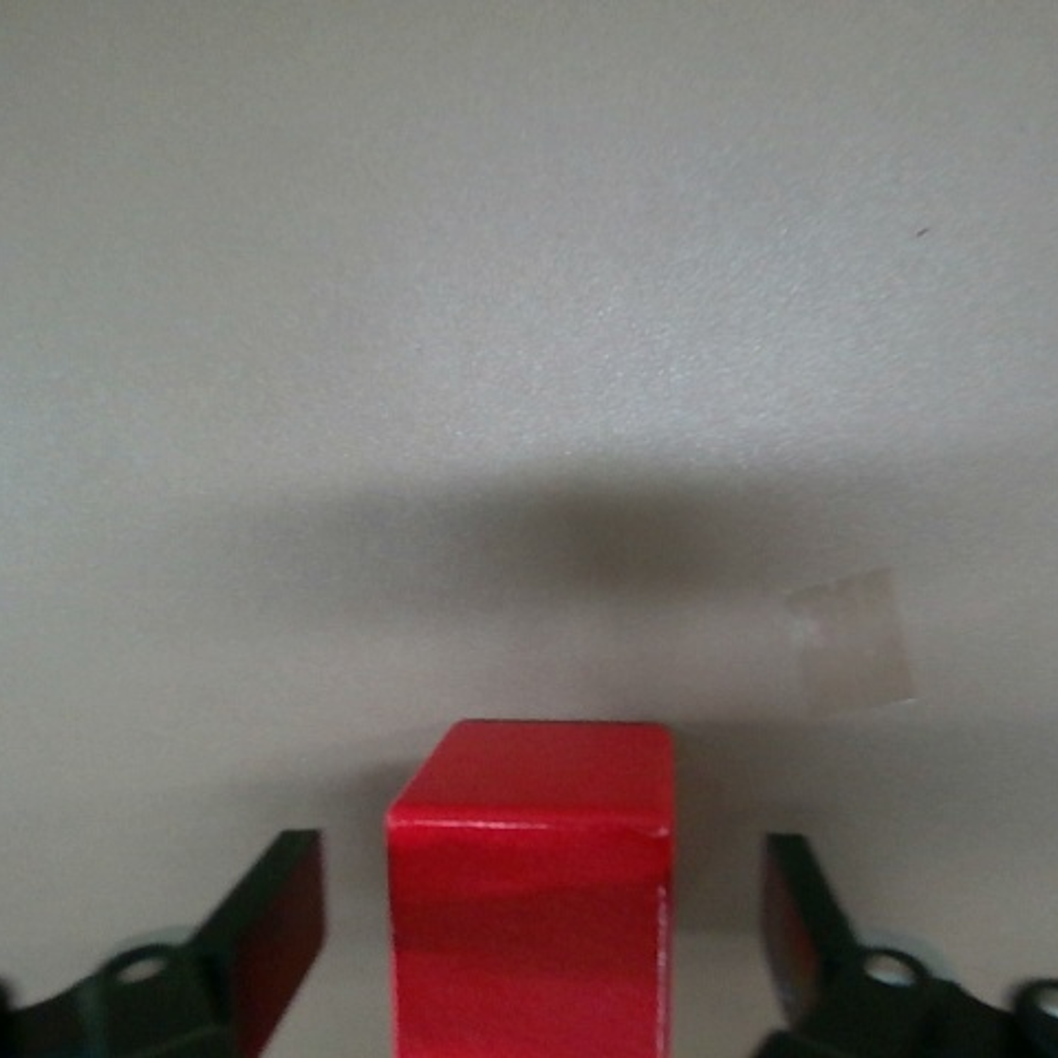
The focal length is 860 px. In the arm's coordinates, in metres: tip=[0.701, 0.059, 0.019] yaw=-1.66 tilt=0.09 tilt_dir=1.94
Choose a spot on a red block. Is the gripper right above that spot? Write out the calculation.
Red block: pixel (532, 893)
Spot straight below the gripper: (544, 861)
Gap right in the picture ≈ 0.001 m
Gap up in the picture ≈ 0.006 m (measured in the arm's xy plane; from this camera angle, the point appears below the landing spot)
Picture right, in the arm's axes = (cos(yaw), sin(yaw)) = (cos(-1.66), sin(-1.66)) = (-0.089, -0.996)
Picture up, in the arm's axes = (-sin(yaw), cos(yaw)) = (0.996, -0.089)
Move = gap right × picture right + gap up × picture up = 0.001 × (-0.089, -0.996) + 0.006 × (0.996, -0.089) = (0.006, -0.002) m
New position = tip + move = (0.701, 0.059) + (0.006, -0.002) = (0.707, 0.057) m
Length of the move = √(0.006² + (-0.002)²) = 0.006 m
Lined up (within 0.02 m)? 0.006 < 0.02, so yes
